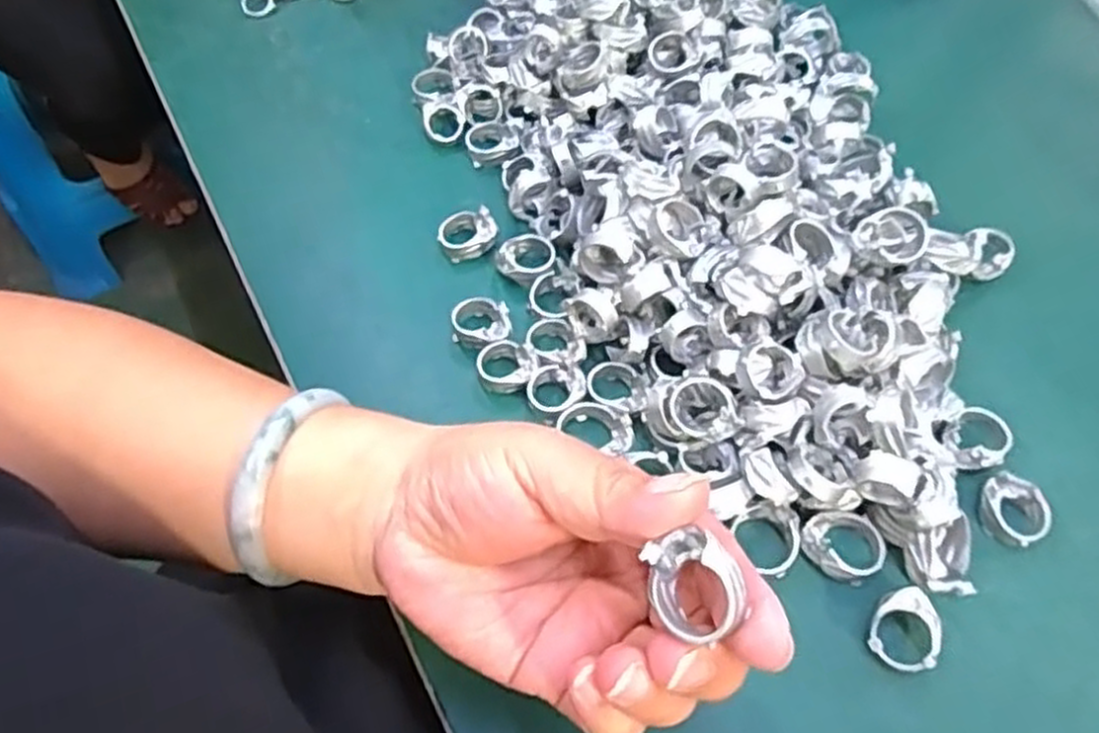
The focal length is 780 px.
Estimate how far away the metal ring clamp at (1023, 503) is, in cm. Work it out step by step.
Opposite edges: (1015, 474), (1015, 547)
Real span ≈ 2.9 cm
Span in pixels = 547 − 474 = 73 px
Distance = focal length × real span / span in pixels = 780 × 2.9 / 73 = 31.0 cm
